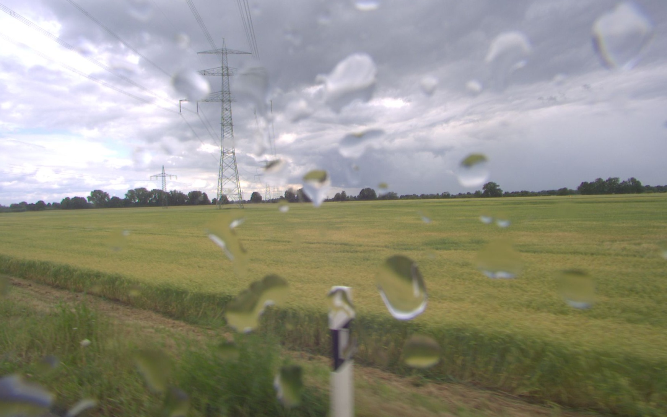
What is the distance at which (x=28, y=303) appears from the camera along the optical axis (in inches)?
288

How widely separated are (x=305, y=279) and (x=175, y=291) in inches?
135

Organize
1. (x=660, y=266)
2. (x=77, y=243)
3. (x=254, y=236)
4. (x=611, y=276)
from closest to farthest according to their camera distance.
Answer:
(x=611, y=276) → (x=660, y=266) → (x=77, y=243) → (x=254, y=236)

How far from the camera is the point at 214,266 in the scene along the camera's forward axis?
1318 cm

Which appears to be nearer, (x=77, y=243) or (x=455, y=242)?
(x=455, y=242)

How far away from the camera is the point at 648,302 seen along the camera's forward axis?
8.02 metres

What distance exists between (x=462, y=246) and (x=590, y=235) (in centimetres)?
1069

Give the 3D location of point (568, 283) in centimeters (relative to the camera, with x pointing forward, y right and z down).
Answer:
(992, 610, 188)

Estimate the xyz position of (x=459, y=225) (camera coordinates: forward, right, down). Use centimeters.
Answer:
(3462, 1149, 150)

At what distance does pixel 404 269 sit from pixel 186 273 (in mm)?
7037

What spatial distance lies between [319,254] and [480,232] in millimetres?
15046

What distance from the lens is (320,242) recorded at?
21.9 metres

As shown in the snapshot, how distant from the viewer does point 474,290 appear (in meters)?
9.16

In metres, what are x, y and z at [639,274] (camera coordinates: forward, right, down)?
(10.99, 8.75, 1.81)

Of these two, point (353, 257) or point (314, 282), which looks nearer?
point (314, 282)

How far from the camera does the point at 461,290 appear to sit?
919 centimetres

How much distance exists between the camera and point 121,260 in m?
15.0

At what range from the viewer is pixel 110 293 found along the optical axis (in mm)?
10461

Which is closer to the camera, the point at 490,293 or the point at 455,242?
the point at 490,293

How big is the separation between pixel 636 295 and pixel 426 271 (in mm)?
5061

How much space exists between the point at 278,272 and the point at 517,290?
21.8 ft

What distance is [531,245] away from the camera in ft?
60.9

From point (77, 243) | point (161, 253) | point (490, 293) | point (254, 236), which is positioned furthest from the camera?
point (254, 236)
